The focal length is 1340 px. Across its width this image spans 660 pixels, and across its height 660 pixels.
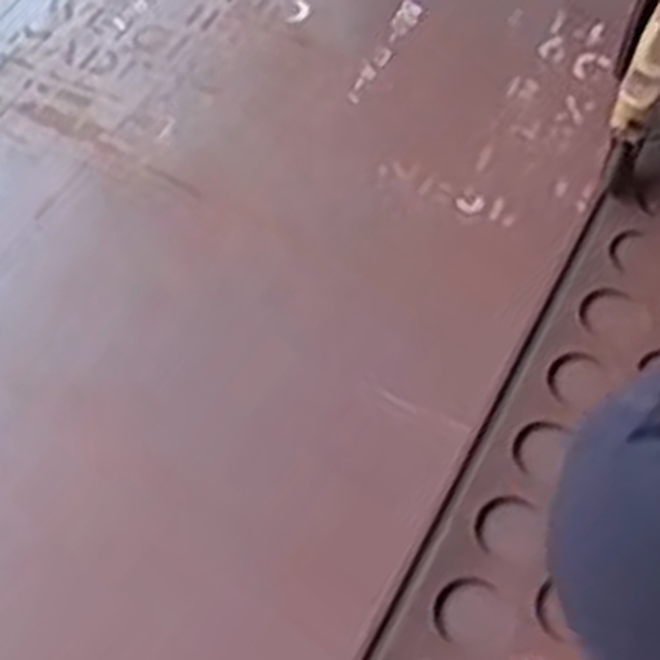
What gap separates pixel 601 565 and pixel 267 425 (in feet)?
1.286

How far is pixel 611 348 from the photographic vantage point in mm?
897

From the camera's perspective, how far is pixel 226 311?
0.926 metres

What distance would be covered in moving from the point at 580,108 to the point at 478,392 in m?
0.272

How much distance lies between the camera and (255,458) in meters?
0.861

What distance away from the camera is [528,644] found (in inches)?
30.38

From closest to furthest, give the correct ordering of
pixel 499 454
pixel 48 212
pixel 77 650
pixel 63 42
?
1. pixel 77 650
2. pixel 499 454
3. pixel 48 212
4. pixel 63 42

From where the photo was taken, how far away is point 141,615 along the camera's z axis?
0.793 meters

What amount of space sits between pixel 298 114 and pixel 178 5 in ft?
0.550

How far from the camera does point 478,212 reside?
0.968 m

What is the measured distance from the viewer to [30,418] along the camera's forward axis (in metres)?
0.878

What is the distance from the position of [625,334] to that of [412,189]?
0.190m

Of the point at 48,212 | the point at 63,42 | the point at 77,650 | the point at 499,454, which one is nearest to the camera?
the point at 77,650

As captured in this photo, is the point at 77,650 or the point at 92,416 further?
the point at 92,416

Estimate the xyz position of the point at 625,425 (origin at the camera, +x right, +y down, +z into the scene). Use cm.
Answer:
(11.1, 3.5, 51.8)

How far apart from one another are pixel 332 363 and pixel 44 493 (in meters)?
0.203

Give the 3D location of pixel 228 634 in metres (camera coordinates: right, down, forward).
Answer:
(-0.058, 0.171, 0.781)

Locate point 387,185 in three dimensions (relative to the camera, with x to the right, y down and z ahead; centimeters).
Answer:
(4.3, -10.6, 98.4)

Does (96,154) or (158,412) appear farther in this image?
(96,154)

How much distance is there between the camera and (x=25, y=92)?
40.94 inches

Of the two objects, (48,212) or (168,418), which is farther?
(48,212)

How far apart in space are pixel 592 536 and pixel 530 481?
345mm

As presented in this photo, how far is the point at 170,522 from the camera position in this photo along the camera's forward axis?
2.740 ft
